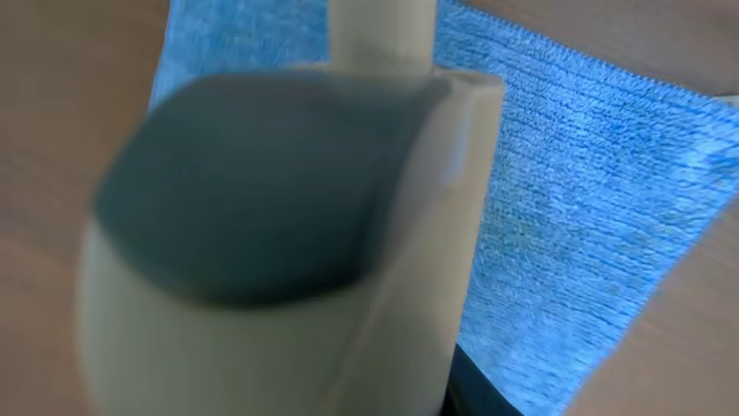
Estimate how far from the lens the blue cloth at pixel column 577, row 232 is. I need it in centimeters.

19.9

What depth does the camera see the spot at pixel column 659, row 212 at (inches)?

7.5

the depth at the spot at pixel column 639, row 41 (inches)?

6.9

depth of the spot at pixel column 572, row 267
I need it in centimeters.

20.4

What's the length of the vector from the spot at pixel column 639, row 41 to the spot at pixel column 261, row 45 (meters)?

0.184

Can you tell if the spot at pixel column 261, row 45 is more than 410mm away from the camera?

No.

